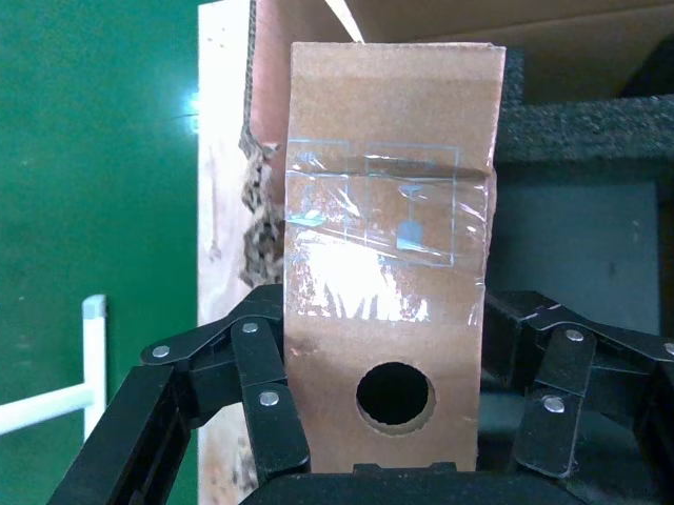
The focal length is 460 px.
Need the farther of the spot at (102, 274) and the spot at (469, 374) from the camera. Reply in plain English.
the spot at (102, 274)

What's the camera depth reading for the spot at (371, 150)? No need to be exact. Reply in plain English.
About 12 cm.

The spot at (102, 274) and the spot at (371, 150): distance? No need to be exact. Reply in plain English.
~44 cm

